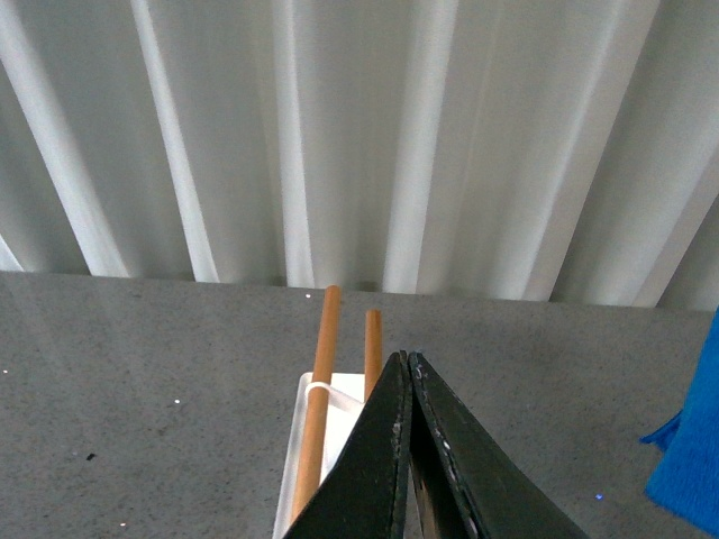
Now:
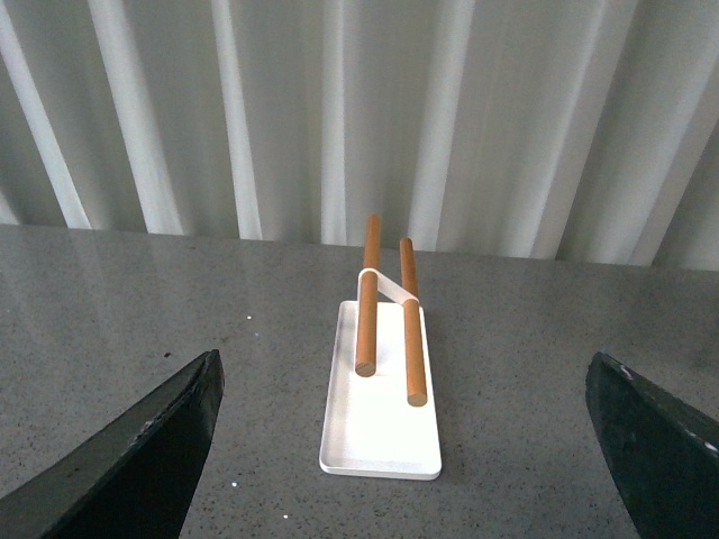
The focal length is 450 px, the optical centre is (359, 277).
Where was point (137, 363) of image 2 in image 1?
[52, 471]
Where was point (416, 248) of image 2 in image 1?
[394, 289]
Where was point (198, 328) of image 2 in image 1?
[132, 414]
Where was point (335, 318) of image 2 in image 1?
[294, 395]
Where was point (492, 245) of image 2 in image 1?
[480, 283]
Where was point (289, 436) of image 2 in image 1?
out of view
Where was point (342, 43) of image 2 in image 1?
[294, 68]
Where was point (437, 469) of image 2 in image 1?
out of view
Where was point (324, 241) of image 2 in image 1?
[289, 284]
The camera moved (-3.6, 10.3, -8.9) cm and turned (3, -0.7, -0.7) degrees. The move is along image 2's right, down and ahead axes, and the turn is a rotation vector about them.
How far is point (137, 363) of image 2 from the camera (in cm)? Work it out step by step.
Match in image 1: (52, 471)
Lens distortion: small
Corrected for the turn = (52, 471) rotated by (-3, 0.7, 0.7) degrees = (50, 494)
Parallax in y = 494 - 363 = 131 px
Pixels from centre = 494 - 277 = 217 px
Depth = (focal length * move down - pixels from centre * move ahead) / parallax = (450 * 10.3 - 217 * (-8.9)) / 131 = (4635 - (-1931.3)) / 131 = 6566.3 / 131 = 50.1 cm
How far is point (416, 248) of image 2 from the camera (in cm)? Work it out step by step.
Match in image 1: (394, 289)
Lens distortion: small
Corrected for the turn = (394, 289) rotated by (-3, 0.7, 0.7) degrees = (399, 313)
Parallax in y = 313 - 248 = 65 px
Pixels from centre = 313 - 277 = 36 px
Depth = (focal length * move down - pixels from centre * move ahead) / parallax = (450 * 10.3 - 36 * (-8.9)) / 65 = (4635 - (-320.4)) / 65 = 4955.4 / 65 = 76.2 cm
